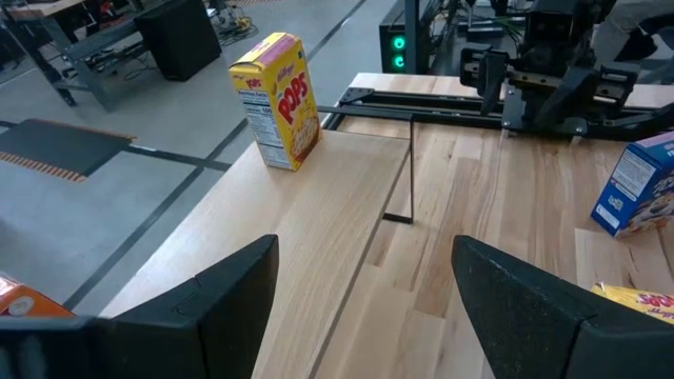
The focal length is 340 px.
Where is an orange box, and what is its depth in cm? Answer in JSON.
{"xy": [24, 301], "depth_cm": 17.1}
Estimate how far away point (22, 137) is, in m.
2.812
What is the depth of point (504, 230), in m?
0.460
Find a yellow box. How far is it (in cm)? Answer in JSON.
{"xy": [270, 72], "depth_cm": 31.3}
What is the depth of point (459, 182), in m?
0.536
